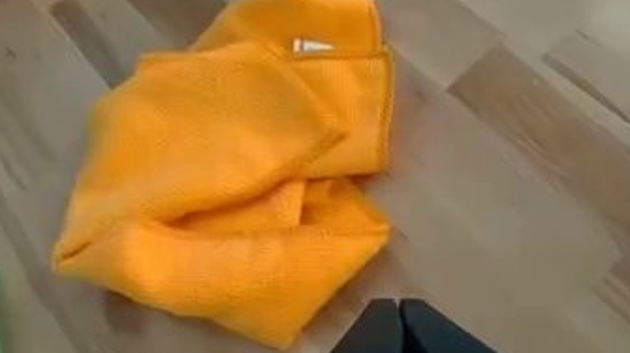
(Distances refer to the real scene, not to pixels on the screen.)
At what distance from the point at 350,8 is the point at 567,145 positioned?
0.130 m

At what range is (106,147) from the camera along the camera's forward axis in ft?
1.057

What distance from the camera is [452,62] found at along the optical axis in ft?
1.046

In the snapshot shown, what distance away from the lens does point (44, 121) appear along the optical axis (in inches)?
15.21

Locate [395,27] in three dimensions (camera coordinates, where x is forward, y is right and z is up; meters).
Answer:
(0.340, 0.045, 0.082)

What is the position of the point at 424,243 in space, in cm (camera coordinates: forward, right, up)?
(28.0, 5.1, -3.1)

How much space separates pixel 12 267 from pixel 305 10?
214 millimetres

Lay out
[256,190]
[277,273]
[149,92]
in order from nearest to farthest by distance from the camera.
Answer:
[277,273] < [256,190] < [149,92]

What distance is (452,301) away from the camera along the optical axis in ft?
0.868

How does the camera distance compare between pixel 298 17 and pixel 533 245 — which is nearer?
pixel 533 245

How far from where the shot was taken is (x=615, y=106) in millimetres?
283

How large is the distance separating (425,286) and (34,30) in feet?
1.047

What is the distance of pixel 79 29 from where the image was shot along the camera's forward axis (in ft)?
1.356

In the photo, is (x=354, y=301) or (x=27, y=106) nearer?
(x=354, y=301)

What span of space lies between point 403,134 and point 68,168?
7.74 inches

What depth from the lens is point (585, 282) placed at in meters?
0.252

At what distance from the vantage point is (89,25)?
1.352ft

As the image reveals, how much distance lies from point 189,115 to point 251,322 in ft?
0.377

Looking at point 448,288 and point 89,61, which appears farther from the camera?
point 89,61

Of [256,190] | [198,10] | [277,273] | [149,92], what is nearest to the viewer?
[277,273]

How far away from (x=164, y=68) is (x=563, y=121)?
204 mm

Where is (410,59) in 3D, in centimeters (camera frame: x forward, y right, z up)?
(32.7, 5.2, 6.2)

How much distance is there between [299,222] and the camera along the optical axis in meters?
0.286
